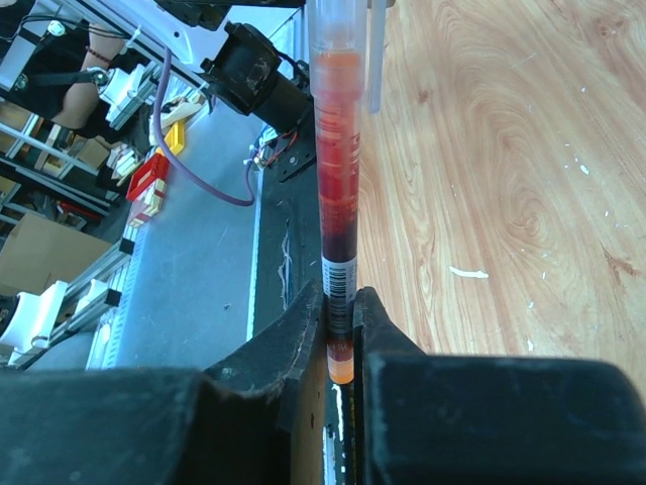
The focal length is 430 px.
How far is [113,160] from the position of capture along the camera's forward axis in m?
3.748

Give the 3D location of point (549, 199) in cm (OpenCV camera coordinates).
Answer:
(15.9, -3.0, 28.9)

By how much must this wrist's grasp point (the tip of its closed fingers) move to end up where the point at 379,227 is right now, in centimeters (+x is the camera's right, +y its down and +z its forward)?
(4.6, -3.1, 25.2)

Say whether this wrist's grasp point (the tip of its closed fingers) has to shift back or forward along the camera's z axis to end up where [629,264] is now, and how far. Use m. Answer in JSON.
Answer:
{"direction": "forward", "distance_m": 0.088}

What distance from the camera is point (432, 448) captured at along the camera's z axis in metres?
0.030

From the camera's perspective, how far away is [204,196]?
0.727 meters

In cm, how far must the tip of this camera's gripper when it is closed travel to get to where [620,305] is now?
18.4

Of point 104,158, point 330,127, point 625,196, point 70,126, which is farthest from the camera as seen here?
point 104,158

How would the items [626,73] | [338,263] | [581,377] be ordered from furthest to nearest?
1. [626,73]
2. [338,263]
3. [581,377]

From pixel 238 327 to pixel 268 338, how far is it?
16.37 inches

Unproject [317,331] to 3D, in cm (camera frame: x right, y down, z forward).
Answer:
(-0.1, 2.2, 10.6)

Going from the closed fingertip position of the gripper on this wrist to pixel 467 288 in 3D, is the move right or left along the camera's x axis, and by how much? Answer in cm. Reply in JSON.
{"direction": "right", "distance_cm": 9.9}

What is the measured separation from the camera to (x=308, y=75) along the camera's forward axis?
59.5cm

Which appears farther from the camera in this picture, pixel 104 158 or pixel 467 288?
pixel 104 158

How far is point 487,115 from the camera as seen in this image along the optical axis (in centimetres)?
36.2

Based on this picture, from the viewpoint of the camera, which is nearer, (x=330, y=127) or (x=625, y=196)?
(x=330, y=127)

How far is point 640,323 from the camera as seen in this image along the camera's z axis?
0.728 ft

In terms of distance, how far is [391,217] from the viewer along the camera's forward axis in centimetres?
39.7

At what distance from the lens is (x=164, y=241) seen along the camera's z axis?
0.766 m

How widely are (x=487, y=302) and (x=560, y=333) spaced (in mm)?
54

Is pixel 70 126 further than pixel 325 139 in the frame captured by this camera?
Yes

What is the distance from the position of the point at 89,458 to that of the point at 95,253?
3887mm

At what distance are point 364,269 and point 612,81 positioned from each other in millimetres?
242

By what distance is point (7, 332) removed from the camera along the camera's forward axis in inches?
36.53

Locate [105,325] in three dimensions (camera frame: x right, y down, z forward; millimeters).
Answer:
(-380, 146, 795)

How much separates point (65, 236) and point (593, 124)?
378.5 cm

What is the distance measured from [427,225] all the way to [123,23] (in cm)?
64.1
